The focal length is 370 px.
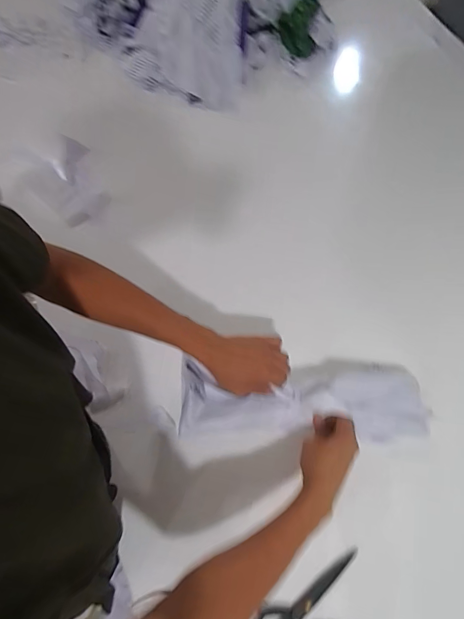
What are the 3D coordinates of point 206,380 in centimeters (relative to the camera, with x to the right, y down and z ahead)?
(-3.9, 11.5, 57.0)

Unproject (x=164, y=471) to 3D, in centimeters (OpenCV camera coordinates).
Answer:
(-11.0, 27.1, 60.0)

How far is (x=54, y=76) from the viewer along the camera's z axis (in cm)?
103.1

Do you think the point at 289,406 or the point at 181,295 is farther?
the point at 181,295

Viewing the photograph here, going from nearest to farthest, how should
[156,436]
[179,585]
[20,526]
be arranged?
[20,526]
[179,585]
[156,436]

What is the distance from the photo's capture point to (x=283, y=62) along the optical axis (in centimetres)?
94.7

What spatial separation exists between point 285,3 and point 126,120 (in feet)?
1.686

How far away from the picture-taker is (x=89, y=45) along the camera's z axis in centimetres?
102.0

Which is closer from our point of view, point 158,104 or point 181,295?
point 181,295

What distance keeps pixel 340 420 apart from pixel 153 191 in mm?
822

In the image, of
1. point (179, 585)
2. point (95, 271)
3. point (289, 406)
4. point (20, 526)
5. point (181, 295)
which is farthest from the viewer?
point (181, 295)

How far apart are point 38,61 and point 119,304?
0.927 m

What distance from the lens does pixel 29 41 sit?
1064 mm

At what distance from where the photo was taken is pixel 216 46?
3.070 ft

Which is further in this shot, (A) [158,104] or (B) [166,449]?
(A) [158,104]

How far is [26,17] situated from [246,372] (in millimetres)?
1214

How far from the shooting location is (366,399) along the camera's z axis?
1.890ft

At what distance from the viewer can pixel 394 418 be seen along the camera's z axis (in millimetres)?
579

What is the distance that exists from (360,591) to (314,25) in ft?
4.189

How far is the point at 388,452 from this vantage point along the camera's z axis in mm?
576

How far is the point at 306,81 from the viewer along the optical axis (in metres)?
0.938

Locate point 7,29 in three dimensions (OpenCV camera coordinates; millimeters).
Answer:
(-617, -767, 1109)

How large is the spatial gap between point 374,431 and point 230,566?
1.024 feet
